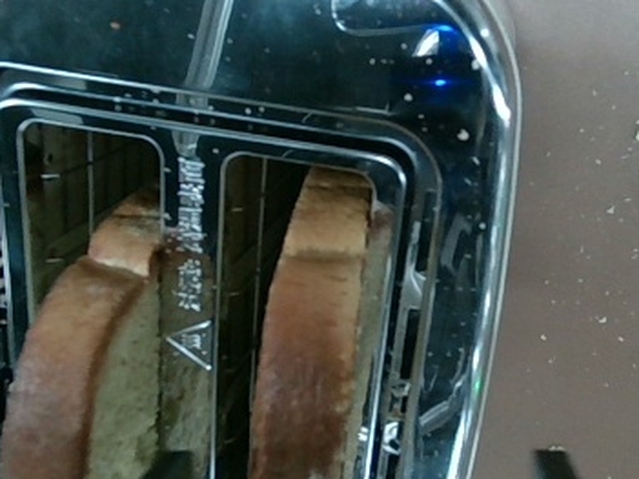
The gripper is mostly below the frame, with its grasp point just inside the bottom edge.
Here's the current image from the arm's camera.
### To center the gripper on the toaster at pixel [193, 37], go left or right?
Left

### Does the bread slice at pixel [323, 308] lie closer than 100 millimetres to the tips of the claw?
Yes

